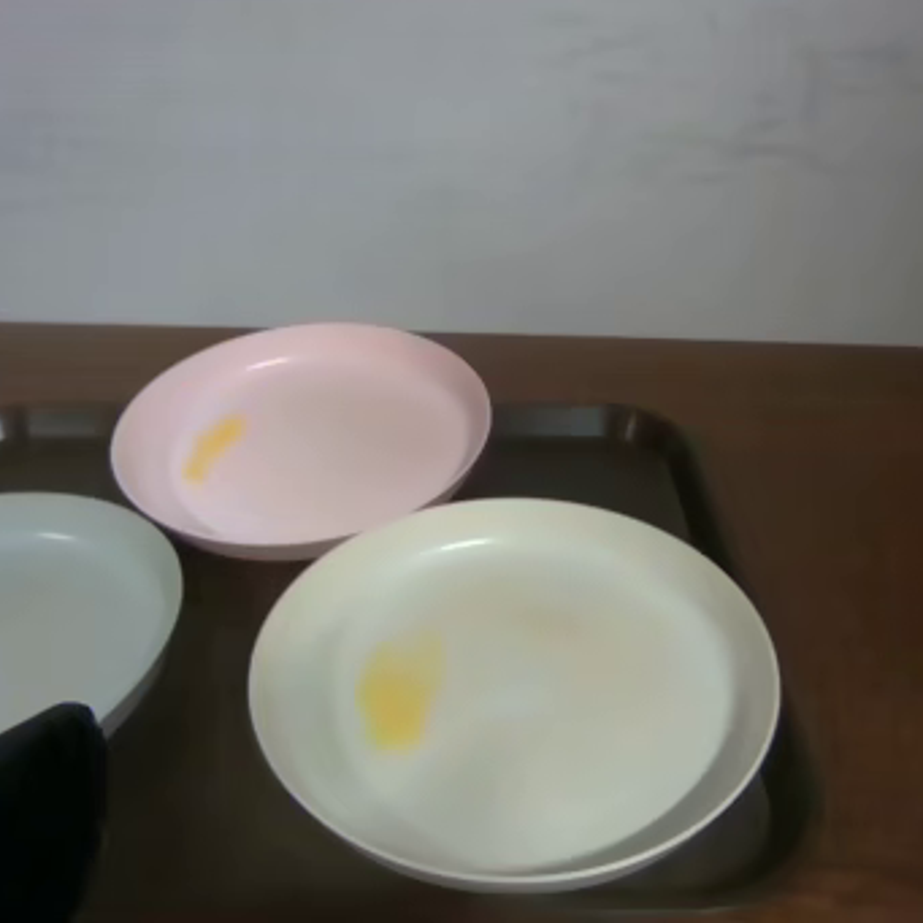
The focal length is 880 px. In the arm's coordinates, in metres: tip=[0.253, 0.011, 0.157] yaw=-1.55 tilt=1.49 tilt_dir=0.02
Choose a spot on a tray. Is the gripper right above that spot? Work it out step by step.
Tray: at (217, 851)
Going straight down, the gripper lands: below the image
Offset right in the image ~ -0.094 m
Offset up in the image ~ 0.104 m
Image right, in the arm's axes = (cos(yaw), sin(yaw)) = (cos(-1.55), sin(-1.55)) = (0.021, -1.000)
Image up, in the arm's axes = (-sin(yaw), cos(yaw)) = (1.000, 0.021)
Move = offset right * image right + offset up * image up = -0.094 * (0.021, -1.000) + 0.104 * (1.000, 0.021) = (0.102, 0.096) m
New position = tip + move = (0.253, 0.011) + (0.102, 0.096) = (0.355, 0.107) m
Length of the move = sqrt(0.102**2 + 0.096**2) = 0.140 m
Lined up (within 0.02 m)? 0.140 >= 0.02, so no
